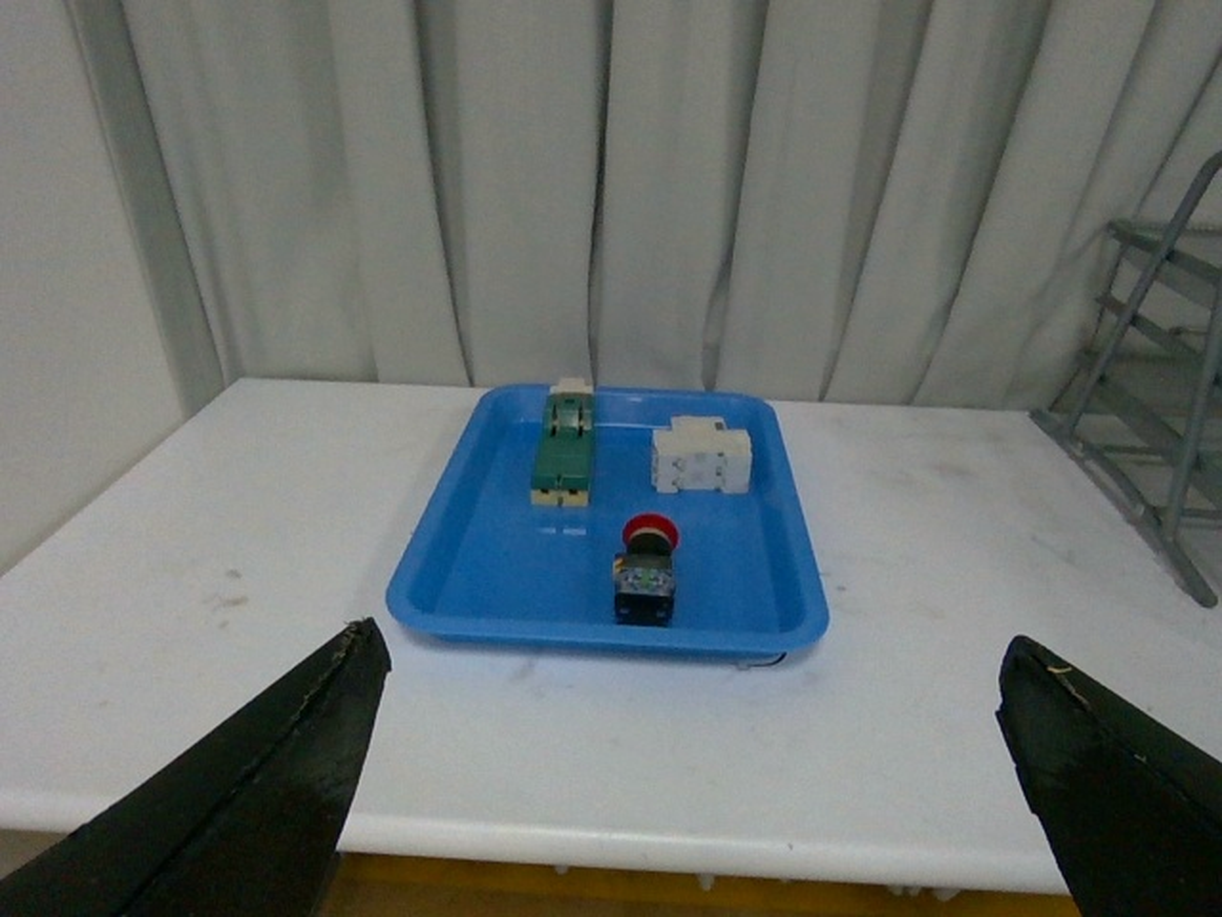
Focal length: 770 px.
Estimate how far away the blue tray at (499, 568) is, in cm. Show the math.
Real size ≈ 26.1 cm
Edge pixels: (429, 505), (806, 532)
Size in pixels = √((806 − 429)² + (532 − 505)²) = 378 px
Depth = focal length × real size ÷ size in pixels = 770 × 26.1 ÷ 378 = 53.2 cm
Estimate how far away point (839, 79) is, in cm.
57.1
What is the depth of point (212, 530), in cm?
55.8
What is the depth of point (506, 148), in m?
0.61
